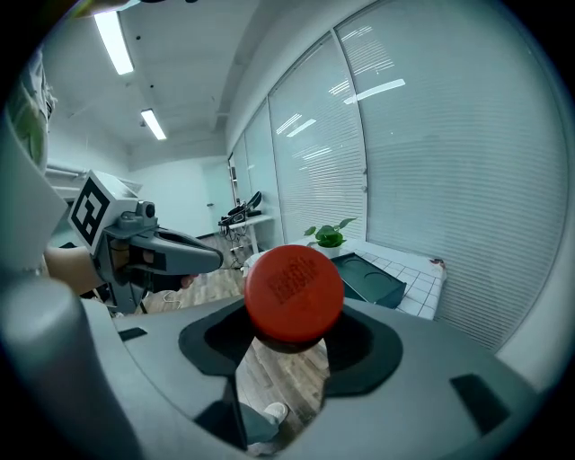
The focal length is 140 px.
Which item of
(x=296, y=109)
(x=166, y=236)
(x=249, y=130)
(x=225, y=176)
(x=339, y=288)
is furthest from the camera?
(x=225, y=176)

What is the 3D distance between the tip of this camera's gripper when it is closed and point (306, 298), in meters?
0.039

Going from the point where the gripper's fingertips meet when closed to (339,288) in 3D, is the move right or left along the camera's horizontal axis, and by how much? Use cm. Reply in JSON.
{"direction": "right", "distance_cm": 3.9}

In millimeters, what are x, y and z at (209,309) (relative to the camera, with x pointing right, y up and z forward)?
(-47, -48, 68)

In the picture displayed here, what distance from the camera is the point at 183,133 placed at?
3333 mm

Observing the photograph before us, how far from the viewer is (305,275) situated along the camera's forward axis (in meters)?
0.082

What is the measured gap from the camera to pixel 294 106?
1.084 meters

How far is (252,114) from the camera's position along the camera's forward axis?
1.885 m

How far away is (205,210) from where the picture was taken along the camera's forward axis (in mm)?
4143

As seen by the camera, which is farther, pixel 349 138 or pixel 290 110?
pixel 290 110

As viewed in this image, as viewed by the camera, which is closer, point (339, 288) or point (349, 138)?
point (339, 288)

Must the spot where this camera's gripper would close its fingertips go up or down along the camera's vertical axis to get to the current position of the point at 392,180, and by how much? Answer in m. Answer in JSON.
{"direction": "up", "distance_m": 0.315}

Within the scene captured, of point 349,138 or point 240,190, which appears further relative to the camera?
point 240,190

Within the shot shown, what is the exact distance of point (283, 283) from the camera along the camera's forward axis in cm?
7.9

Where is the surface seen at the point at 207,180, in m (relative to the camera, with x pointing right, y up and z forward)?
(-2.733, 1.675, 4.074)

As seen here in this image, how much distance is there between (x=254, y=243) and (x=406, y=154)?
7.104 ft

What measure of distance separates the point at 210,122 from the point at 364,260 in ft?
18.122

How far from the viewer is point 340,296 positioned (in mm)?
77

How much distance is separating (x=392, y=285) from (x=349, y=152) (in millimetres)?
811

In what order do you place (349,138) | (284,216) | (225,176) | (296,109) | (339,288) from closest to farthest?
1. (339,288)
2. (349,138)
3. (296,109)
4. (284,216)
5. (225,176)

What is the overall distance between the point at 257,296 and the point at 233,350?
0.154 feet

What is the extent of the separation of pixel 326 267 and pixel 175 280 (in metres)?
0.212

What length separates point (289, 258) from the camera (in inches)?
3.41

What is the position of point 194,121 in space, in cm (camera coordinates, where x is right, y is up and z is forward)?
(-294.6, 338.0, 307.7)

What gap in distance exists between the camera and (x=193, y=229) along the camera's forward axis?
401.2 cm

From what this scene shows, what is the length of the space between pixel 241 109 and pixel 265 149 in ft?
5.440

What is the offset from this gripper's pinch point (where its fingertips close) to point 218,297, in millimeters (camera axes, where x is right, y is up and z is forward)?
(-892, -831, 1426)
